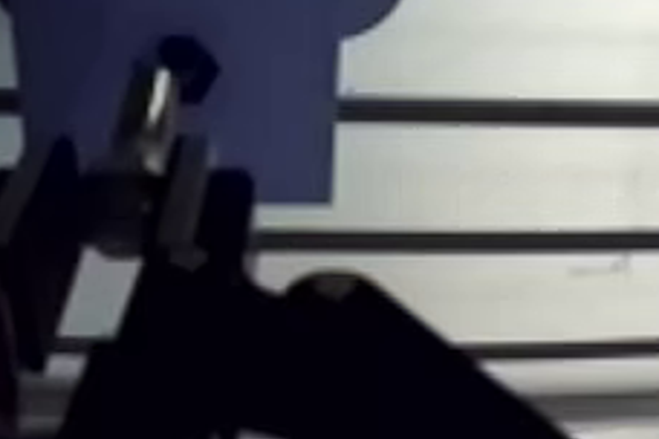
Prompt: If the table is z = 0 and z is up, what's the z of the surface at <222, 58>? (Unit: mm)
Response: 70mm

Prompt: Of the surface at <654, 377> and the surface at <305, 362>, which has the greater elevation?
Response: the surface at <305, 362>

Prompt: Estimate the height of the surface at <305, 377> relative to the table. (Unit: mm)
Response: 197mm

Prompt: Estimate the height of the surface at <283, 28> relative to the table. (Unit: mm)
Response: 70mm

